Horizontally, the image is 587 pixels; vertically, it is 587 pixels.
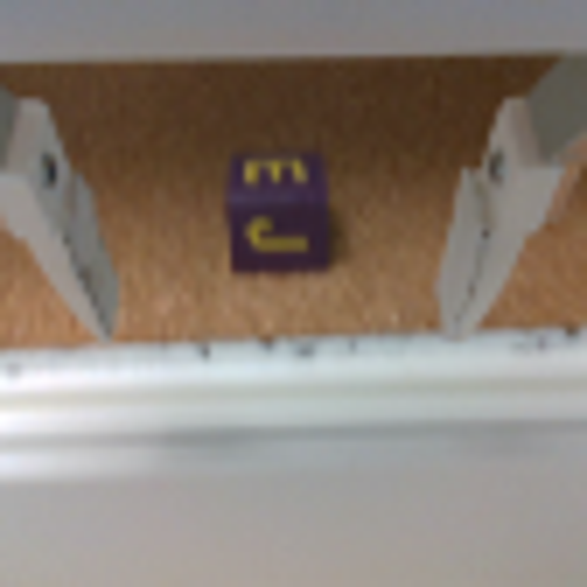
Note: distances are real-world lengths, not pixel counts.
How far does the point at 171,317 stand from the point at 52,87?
19.4cm

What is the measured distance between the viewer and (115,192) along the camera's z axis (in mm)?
309

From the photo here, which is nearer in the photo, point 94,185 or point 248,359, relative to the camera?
point 248,359

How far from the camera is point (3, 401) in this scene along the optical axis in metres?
0.239

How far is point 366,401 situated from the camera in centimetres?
23.8

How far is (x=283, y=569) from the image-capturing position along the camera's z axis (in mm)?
197

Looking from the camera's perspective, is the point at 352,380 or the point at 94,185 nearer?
the point at 352,380

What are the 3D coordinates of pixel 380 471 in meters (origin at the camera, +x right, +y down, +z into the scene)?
(0.024, 0.053, 0.219)

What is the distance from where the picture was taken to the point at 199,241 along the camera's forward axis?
0.923ft

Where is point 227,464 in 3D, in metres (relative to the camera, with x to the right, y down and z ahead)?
(-0.022, 0.051, 0.222)

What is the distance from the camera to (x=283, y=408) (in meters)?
0.237

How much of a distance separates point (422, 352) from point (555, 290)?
5.2 centimetres

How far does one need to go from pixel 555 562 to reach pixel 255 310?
4.69 inches

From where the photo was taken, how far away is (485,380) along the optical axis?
24.2 centimetres

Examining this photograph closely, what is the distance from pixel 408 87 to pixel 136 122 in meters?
0.139

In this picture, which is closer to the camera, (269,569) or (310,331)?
(269,569)

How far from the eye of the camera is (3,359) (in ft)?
0.788

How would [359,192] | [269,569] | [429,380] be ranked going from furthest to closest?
[359,192], [429,380], [269,569]

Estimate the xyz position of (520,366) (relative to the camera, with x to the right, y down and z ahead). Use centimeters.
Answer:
(7.3, 2.4, 24.6)

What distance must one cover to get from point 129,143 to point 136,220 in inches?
2.50

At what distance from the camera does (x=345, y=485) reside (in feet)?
0.708

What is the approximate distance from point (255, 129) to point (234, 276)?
0.363 ft

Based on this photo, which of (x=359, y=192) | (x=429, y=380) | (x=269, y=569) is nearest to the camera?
(x=269, y=569)
